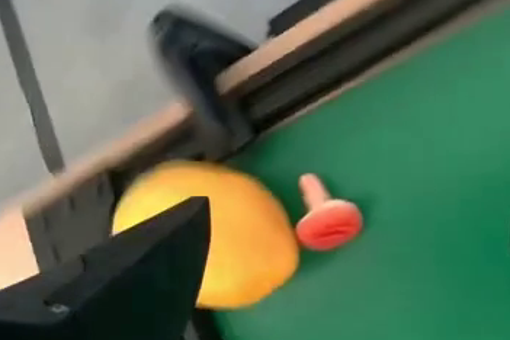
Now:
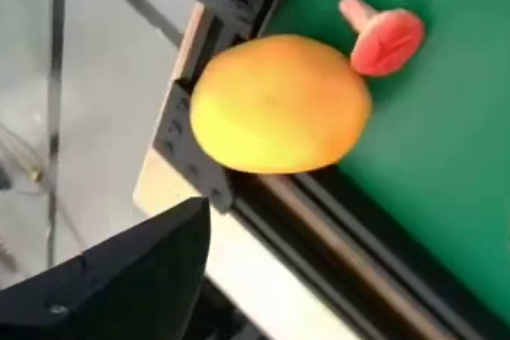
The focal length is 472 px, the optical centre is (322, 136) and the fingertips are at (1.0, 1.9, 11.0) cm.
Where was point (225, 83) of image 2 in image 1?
[182, 187]
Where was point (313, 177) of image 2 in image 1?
[189, 315]
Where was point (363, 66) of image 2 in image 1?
[305, 235]
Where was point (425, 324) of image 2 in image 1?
out of view
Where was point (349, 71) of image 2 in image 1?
[291, 234]
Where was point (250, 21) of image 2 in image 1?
[227, 150]
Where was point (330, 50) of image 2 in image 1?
[281, 208]
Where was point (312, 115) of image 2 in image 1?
[248, 253]
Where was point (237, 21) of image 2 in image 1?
[213, 143]
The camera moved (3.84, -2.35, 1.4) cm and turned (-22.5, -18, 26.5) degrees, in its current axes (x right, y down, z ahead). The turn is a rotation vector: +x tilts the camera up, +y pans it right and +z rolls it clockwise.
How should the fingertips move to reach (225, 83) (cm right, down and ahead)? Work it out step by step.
Match in image 1: (182, 187)
Lens distortion: small
With the camera's turn undone = (182, 187) rotated by (22.5, 18, -26.5) degrees = (324, 28)
Disparity in x = 324 − 225 = 99 px
Pixels from centre = 324 − 322 = 2 px
Depth = (focal length × move right − pixels from centre × move ahead) / disparity = (472 × 3.84 − 2 × 1.4) / 99 = (1812.48 − 2.8) / 99 = 1809.68 / 99 = 18.3 cm
Right of the camera = (x − centre x) × depth / focal length = (225 − 322) × 18.3 / 472 = -3.8 cm
Down from the camera = (y − centre y) × depth / focal length = (83 − 136) × 18.3 / 472 = -2.1 cm
From the fingertips = (right, down, depth) − fingertips = (-3.8, -2.1, 18.3) − (1.0, 1.9, 11.0) = (-4.8, -4.0, 7.3) cm
Is that point where the fingertips would close? no
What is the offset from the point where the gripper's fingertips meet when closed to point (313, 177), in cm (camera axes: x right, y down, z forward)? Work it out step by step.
Match in image 1: (189, 315)
Lens distortion: small
With the camera's turn undone = (189, 315) rotated by (22.5, 18, -26.5) degrees = (386, 129)
Disparity in x = 386 − 313 = 73 px
Pixels from centre = 386 − 322 = 64 px
Depth = (focal length × move right − pixels from centre × move ahead) / disparity = (472 × 3.84 − 64 × 1.4) / 73 = (1812.48 − 89.6) / 73 = 1722.88 / 73 = 23.6 cm
Right of the camera = (x − centre x) × depth / focal length = (313 − 322) × 23.6 / 472 = -0.5 cm
Down from the camera = (y − centre y) × depth / focal length = (177 − 136) × 23.6 / 472 = 2.1 cm
From the fingertips = (right, down, depth) − fingertips = (-0.5, 2.1, 23.6) − (1.0, 1.9, 11.0) = (-1.5, 0.2, 12.6) cm
Is that point where the fingertips would close? no
